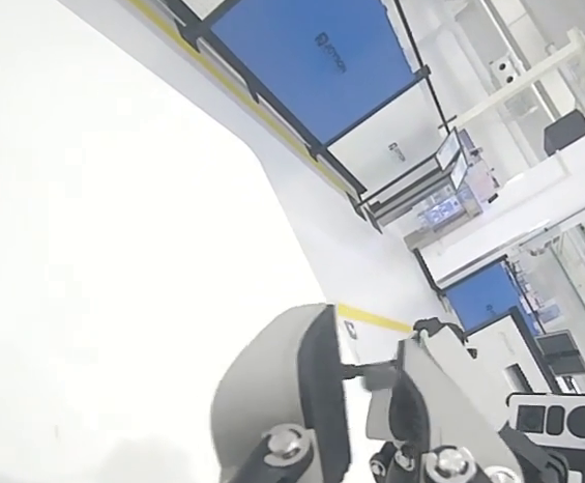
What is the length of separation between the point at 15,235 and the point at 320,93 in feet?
9.83

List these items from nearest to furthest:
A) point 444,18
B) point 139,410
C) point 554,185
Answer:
point 139,410 < point 554,185 < point 444,18

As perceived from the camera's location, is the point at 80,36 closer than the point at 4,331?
No

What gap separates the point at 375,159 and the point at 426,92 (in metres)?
0.65

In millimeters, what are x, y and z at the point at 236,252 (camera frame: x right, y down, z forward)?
(-56, 15, 513)

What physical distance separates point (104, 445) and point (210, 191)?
13.14 inches

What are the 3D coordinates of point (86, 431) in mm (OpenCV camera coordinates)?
(-108, 101, 251)

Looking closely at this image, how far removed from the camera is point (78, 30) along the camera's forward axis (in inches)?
19.72

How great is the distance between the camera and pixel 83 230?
0.35m

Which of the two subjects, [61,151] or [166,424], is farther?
[61,151]

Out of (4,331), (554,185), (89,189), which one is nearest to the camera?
(4,331)

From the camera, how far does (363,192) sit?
4.15m

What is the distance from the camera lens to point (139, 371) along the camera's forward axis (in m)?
0.31

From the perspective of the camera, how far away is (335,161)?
3718 mm

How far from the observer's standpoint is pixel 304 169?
324.1cm

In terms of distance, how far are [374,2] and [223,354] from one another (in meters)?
2.72

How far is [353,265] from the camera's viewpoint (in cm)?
300.4

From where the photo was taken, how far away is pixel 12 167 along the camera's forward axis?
0.33m

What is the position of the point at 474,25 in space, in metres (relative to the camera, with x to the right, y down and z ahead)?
(2.109, -2.409, 5.644)

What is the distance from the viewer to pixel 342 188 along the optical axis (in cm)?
390.1

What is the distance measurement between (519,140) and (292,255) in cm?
528.1

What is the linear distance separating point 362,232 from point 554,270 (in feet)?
8.96

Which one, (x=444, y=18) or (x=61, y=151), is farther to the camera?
(x=444, y=18)
